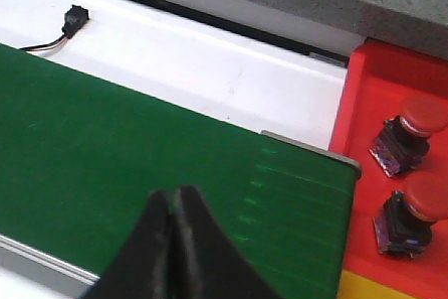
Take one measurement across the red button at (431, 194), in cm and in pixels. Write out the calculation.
True span ~ 3.4 cm
Opposite edges: (431, 173), (431, 220)
Span in the image = 220 - 173 = 47 px
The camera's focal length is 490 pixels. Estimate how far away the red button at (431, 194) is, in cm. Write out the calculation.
Distance from the camera = focal length * true span / span in the image = 490 * 3.4 / 47 = 35.4 cm
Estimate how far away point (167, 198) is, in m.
0.107
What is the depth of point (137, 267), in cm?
7.9
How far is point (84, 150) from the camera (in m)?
0.370
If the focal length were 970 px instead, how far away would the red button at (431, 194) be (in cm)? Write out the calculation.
Distance from the camera = focal length * true span / span in the image = 970 * 3.4 / 47 = 70.2 cm
